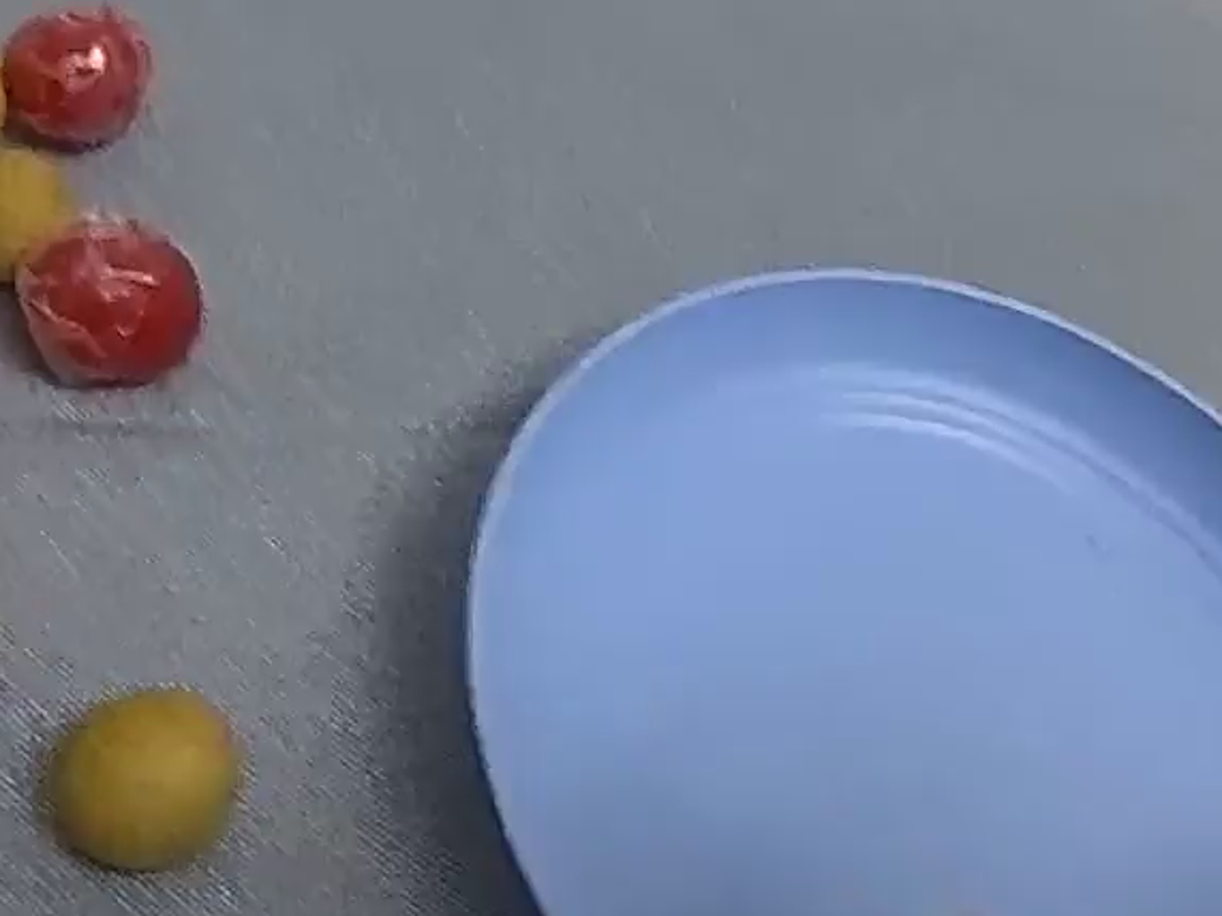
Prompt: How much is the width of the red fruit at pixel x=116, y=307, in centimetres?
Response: Roughly 3.4 centimetres

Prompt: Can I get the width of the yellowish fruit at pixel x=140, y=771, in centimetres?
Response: Roughly 2.9 centimetres

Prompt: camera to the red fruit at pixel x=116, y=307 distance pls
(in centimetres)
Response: Roughly 27.8 centimetres

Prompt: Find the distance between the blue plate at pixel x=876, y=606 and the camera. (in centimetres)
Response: Roughly 28.9 centimetres

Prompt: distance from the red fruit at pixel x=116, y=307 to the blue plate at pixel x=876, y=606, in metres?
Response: Roughly 0.150 metres

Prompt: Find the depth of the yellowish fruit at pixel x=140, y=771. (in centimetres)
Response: Roughly 22.8 centimetres

